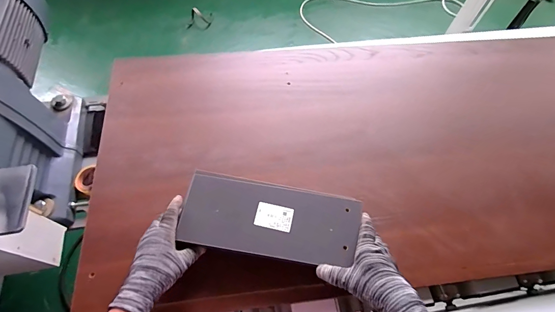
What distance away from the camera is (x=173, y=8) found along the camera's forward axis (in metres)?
2.083

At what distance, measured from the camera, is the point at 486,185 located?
0.616m

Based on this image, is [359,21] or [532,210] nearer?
[532,210]

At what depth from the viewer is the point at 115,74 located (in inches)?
27.60

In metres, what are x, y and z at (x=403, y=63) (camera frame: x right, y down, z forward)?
(0.317, -0.233, 0.781)

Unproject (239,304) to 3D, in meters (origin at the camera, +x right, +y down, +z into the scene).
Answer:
(-0.063, 0.248, 0.516)

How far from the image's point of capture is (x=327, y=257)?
486mm

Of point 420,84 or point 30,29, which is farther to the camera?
point 30,29

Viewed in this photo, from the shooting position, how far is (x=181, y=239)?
49.3 centimetres

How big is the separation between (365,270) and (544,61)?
844mm

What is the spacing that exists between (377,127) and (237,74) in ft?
1.120

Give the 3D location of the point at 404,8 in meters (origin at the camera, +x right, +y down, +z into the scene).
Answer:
(1.004, -1.168, 2.445)

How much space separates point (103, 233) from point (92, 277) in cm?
7.1

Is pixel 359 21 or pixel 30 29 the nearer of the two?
pixel 30 29

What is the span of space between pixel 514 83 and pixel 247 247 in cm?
77.3

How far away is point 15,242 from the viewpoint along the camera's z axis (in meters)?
0.638

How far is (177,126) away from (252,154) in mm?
172

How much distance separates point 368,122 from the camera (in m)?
0.676

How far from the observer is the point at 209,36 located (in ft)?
6.575

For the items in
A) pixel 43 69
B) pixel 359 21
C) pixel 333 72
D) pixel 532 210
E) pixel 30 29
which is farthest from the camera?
pixel 359 21

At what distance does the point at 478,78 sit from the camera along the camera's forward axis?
2.525 ft

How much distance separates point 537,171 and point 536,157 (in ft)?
0.105

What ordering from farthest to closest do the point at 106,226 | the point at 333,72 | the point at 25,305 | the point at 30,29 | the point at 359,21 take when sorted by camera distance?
the point at 359,21 > the point at 25,305 > the point at 30,29 > the point at 333,72 > the point at 106,226
